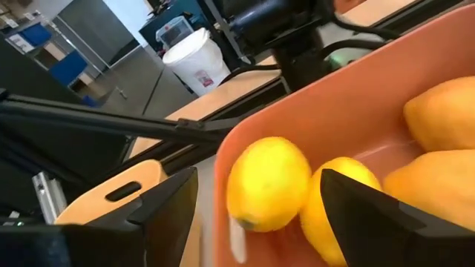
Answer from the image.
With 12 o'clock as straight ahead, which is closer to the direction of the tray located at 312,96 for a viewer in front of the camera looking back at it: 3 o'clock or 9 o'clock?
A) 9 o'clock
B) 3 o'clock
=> A
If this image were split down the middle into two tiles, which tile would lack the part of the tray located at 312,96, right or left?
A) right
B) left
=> B
